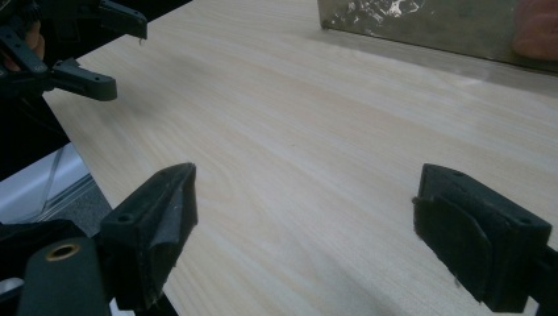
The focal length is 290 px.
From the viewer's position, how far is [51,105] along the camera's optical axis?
1.152 ft

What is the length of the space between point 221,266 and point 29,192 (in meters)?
1.38

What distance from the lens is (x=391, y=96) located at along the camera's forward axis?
0.23 m

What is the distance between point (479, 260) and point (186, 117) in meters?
0.25

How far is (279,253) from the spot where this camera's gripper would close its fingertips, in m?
0.07

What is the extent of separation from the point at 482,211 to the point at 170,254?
0.08 meters

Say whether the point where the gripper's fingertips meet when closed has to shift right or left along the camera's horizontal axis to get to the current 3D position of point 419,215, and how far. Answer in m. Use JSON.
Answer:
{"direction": "right", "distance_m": 0.038}

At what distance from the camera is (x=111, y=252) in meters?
0.06

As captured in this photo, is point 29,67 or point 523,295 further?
point 29,67

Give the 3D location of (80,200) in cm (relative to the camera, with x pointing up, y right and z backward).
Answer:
(-17.7, -81.4, -117.1)

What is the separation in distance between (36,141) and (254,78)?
1277 mm

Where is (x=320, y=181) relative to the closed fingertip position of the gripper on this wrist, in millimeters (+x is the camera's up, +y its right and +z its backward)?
(-9, 19, -76)

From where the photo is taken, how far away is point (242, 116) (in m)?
0.25

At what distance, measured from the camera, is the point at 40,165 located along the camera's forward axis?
46.33 inches

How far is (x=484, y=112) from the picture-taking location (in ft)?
0.65

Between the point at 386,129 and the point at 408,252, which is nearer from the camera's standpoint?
the point at 408,252

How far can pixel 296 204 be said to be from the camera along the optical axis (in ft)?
0.59

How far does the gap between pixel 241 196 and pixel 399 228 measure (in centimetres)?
10.0

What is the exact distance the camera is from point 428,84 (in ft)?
0.75

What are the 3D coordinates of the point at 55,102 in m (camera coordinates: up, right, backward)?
(0.070, -0.279, -0.356)

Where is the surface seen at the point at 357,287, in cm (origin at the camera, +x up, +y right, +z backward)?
(-6.4, 3.9, -14.0)

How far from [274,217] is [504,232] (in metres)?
0.13

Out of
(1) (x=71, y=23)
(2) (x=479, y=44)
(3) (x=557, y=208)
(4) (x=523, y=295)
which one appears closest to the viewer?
(4) (x=523, y=295)

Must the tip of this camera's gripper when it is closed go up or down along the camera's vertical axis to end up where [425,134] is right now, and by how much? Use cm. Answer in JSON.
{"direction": "up", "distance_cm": 2.2}

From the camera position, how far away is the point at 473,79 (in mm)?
221

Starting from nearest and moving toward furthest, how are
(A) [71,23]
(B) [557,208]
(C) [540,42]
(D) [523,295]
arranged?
(D) [523,295], (B) [557,208], (C) [540,42], (A) [71,23]

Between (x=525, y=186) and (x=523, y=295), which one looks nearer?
(x=523, y=295)
